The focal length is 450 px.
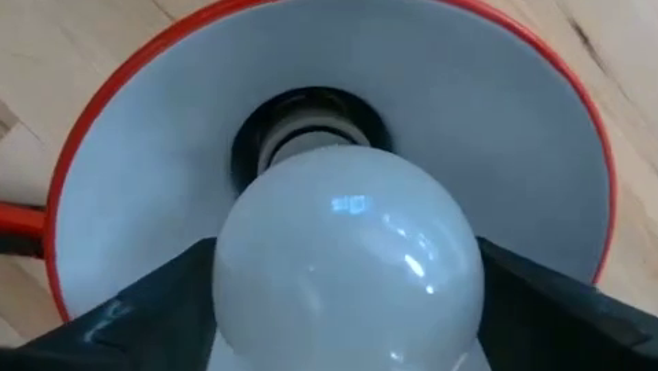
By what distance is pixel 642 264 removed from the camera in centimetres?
24.7

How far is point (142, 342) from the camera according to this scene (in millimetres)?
61

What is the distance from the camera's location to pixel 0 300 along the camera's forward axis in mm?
224

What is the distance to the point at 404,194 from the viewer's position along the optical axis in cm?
8.6

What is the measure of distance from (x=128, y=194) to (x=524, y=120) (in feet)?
0.325

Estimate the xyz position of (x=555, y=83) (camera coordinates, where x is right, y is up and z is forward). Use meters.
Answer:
(0.049, 0.022, 0.099)

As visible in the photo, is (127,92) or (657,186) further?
(657,186)

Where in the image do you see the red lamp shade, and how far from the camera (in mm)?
(541,138), 110 mm

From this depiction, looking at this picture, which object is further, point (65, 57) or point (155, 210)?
point (65, 57)

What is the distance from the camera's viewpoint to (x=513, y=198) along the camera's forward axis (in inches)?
4.81

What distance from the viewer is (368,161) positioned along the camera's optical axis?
0.292 ft

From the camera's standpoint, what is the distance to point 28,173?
0.213 metres

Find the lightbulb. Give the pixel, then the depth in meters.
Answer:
(345, 280), 0.081 meters

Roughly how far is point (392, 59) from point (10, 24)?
0.648ft

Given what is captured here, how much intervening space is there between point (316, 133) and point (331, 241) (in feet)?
0.136

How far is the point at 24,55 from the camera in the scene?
202 millimetres

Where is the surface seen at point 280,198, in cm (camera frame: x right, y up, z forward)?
(-0.9, -0.2, 8.6)

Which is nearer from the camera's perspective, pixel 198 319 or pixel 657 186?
pixel 198 319

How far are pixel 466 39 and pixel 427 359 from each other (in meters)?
0.066
